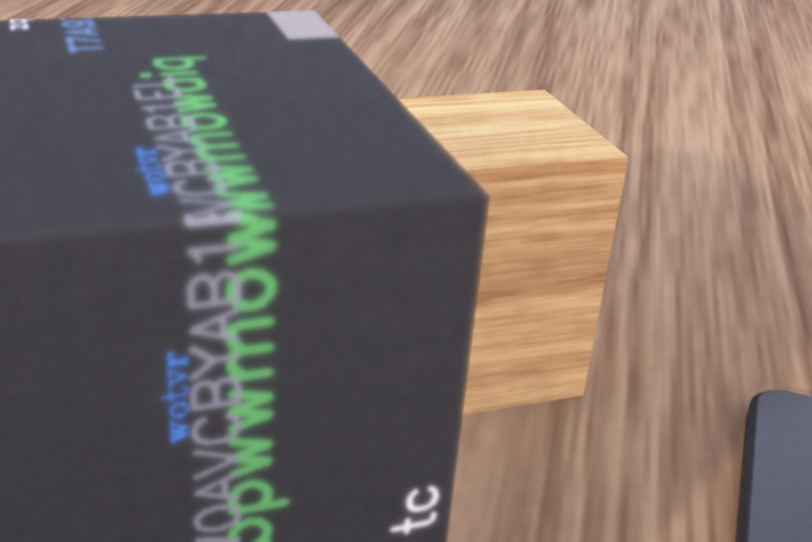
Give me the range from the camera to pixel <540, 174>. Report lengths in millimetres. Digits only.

277

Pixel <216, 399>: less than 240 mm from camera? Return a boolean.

true

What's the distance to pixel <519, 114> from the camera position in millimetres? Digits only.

305

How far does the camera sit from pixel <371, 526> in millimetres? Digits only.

157

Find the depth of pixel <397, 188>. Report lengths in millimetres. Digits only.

134

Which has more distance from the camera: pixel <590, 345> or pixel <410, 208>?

pixel <590, 345>

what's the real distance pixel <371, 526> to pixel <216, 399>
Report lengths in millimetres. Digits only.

35

